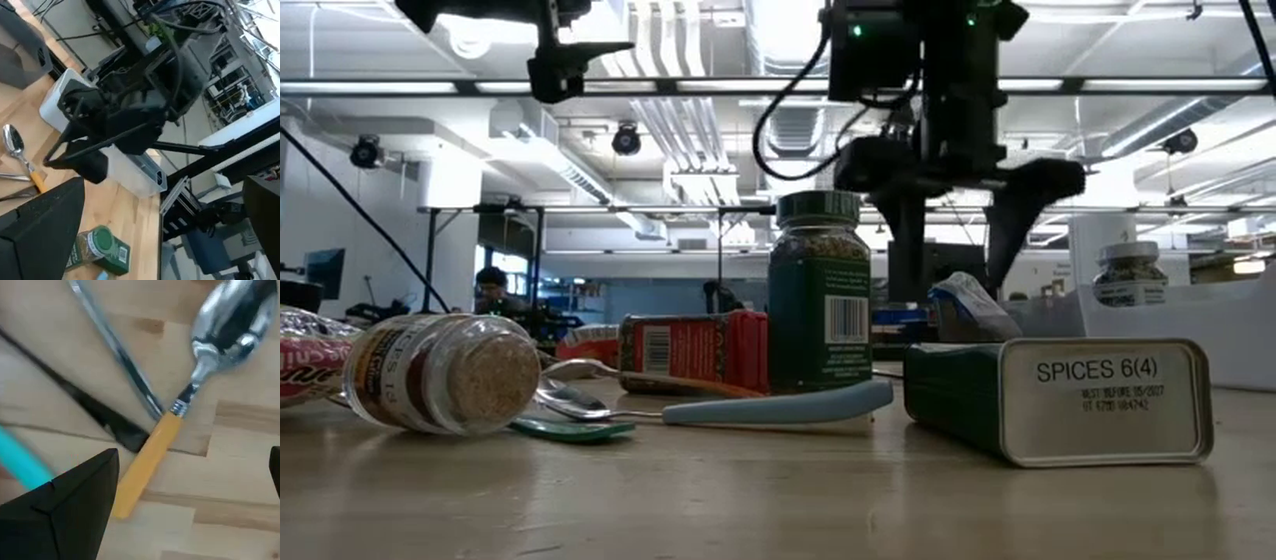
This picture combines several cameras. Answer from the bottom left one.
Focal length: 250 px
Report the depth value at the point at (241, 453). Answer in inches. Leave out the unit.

6.9

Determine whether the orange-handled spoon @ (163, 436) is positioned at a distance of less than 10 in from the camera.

yes

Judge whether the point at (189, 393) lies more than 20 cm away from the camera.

no

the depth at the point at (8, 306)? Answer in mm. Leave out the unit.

173

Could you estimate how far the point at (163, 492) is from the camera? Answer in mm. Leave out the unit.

193

